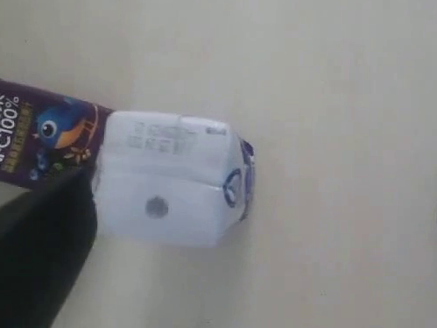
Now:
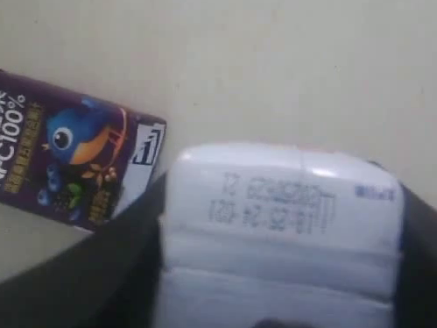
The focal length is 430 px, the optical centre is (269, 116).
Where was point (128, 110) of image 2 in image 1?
[99, 106]
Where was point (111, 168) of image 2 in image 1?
[87, 150]
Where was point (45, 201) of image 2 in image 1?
[35, 177]
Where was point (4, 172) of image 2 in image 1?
[3, 156]
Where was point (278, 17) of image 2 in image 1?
[216, 34]
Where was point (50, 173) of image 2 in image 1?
[39, 156]
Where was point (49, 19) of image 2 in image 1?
[35, 39]
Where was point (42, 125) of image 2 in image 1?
[32, 120]
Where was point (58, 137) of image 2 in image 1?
[45, 128]
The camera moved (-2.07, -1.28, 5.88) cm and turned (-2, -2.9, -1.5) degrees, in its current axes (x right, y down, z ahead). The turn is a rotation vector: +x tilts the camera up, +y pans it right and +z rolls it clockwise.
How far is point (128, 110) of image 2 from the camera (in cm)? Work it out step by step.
In image 1: (99, 106)
Lens distortion: small
Without the rotation = (99, 106) rotated by (2, 2.9, 1.5) degrees = (124, 87)
Disparity in y = 87 - 110 = -23 px
Pixels from centre = 87 - 116 = -29 px
Depth = (focal length × move down - pixels from centre × move ahead) / disparity = (430 × (-1.28) - (-29) × 5.88) / (-23) = (-550.4 - (-170.52)) / (-23) = -379.88 / (-23) = 16.5 cm
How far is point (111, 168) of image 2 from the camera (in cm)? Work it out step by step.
In image 1: (87, 150)
Lens distortion: small
Without the rotation = (87, 150) rotated by (2, 2.9, 1.5) degrees = (112, 130)
Disparity in y = 130 - 168 = -38 px
Pixels from centre = 130 - 116 = 14 px
Depth = (focal length × move down - pixels from centre × move ahead) / disparity = (430 × (-1.28) - 14 × 5.88) / (-38) = (-550.4 - 82.32) / (-38) = -632.72 / (-38) = 16.7 cm
